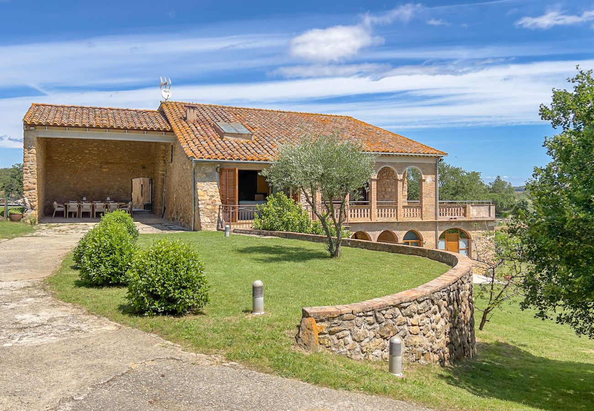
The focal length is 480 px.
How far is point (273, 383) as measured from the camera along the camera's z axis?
4711mm

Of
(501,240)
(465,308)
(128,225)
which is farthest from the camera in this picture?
(128,225)

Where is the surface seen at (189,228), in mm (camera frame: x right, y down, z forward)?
(-4091, 877, 18219)

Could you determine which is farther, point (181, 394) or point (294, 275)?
point (294, 275)

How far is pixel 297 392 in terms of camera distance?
4.58 m

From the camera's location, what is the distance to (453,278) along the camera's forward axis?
7930 millimetres

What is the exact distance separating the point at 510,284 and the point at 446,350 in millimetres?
4873

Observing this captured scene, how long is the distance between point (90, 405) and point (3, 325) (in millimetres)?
2812

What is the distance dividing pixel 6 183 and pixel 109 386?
50132mm

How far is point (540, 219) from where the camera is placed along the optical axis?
8.23 meters

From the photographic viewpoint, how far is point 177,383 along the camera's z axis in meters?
4.53

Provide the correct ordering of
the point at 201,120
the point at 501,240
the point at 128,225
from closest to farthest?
1. the point at 501,240
2. the point at 128,225
3. the point at 201,120

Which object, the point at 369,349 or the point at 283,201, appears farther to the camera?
the point at 283,201

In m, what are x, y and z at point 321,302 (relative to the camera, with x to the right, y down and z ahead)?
(0.38, 1.48, 7.28)

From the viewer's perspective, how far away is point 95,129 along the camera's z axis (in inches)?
742

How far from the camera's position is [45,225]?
1817 cm

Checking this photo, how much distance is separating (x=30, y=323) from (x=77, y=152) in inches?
761

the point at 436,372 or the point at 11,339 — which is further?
the point at 436,372

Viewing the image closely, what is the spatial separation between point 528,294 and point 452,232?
16.2 meters

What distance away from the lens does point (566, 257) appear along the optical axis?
299 inches

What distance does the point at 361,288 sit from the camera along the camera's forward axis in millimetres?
8367

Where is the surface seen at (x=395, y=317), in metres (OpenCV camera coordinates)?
(1.33, 1.52, 6.48)

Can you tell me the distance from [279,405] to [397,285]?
4779 mm
